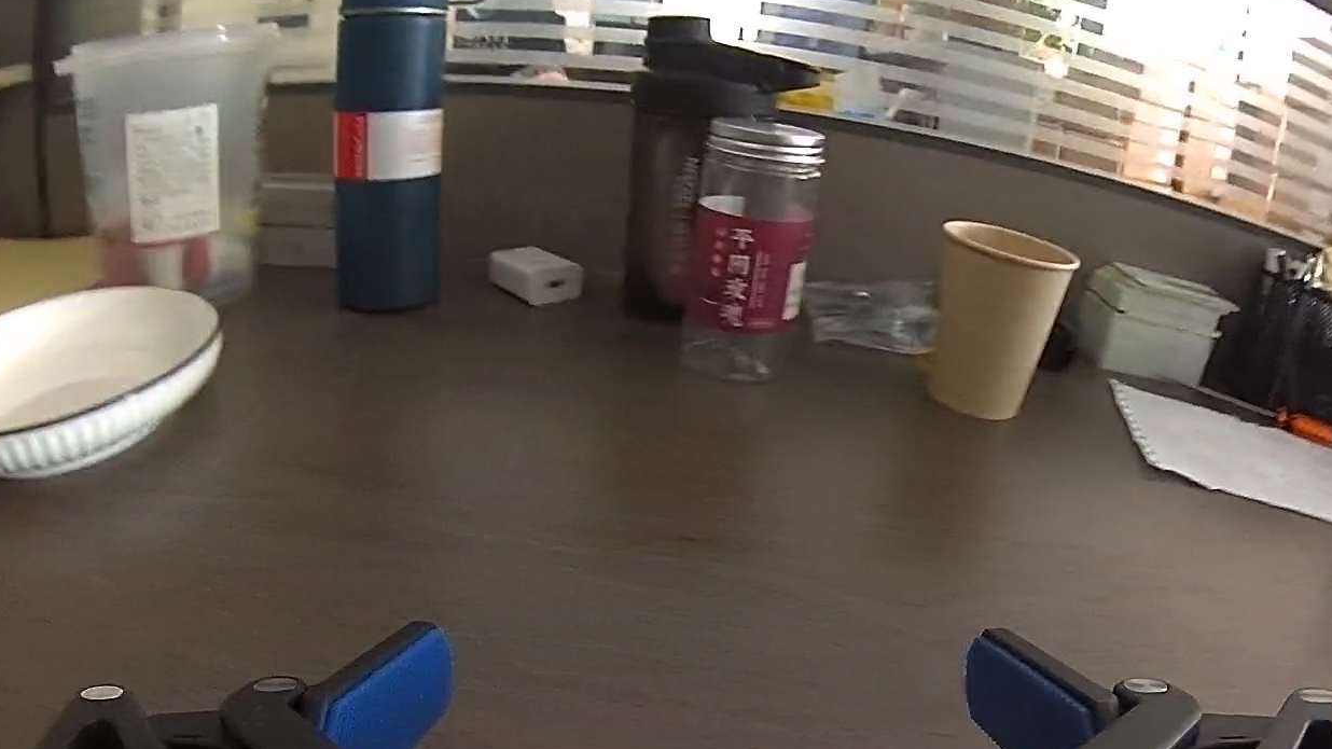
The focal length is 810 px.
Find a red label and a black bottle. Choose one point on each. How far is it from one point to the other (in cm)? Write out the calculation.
Red label: at (750, 252), depth ≈ 39.1 cm
Black bottle: at (680, 161), depth ≈ 43.8 cm
Difference across the image ≈ 7.6 cm
Depth difference = 43.8 - 39.1 = 4.7 cm
Distance = sqrt(difference across the image^2 + depth difference^2) = sqrt(7.6^2 + 4.7^2) = 8.9 cm
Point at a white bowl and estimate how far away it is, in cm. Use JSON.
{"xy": [60, 382], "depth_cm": 31.6}
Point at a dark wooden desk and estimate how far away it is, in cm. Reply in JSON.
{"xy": [718, 505], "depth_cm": 31.8}
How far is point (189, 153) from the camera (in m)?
0.374
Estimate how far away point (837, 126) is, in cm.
52.1
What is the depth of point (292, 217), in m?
0.501
